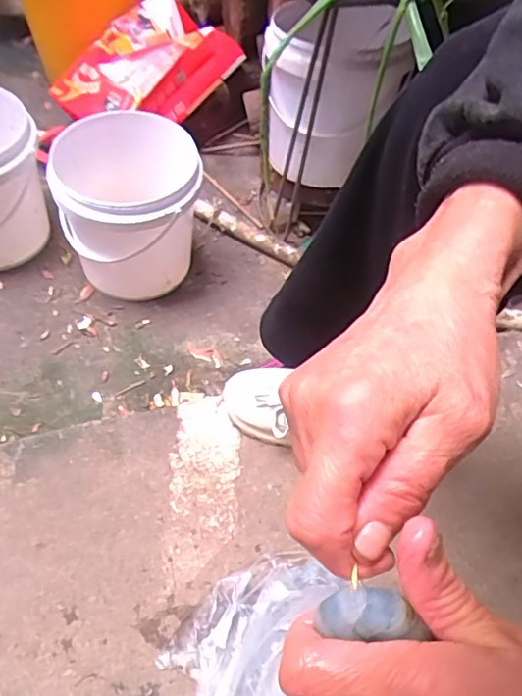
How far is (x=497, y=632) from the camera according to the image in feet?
0.598

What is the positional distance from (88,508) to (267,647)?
0.915 feet

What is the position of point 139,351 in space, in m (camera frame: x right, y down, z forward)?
(-0.183, 0.007, 0.850)

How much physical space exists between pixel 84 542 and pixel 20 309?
399mm

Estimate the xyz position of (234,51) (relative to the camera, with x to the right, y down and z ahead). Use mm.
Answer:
(-49, -495, 1031)

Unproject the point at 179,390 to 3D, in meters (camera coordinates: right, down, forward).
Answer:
(-0.119, 0.062, 0.811)

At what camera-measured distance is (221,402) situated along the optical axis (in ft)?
2.515

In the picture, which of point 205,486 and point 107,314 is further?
point 107,314

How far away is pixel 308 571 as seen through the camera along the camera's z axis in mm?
624

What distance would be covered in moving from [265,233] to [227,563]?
0.562 metres

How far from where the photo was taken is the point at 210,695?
1.737 feet

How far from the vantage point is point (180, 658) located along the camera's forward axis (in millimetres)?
567

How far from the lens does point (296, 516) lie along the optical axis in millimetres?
197

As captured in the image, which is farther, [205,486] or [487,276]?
[205,486]

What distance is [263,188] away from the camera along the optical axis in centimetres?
105.9

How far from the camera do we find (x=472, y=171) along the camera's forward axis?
0.257m

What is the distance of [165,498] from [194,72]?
712 millimetres

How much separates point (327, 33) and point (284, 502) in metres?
0.569

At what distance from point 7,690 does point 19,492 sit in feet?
0.724

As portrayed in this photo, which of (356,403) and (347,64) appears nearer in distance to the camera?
(356,403)

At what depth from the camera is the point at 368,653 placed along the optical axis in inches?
7.14

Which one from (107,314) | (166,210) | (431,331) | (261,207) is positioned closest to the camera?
(431,331)

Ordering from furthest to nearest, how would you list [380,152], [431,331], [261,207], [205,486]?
[261,207] > [205,486] > [380,152] > [431,331]
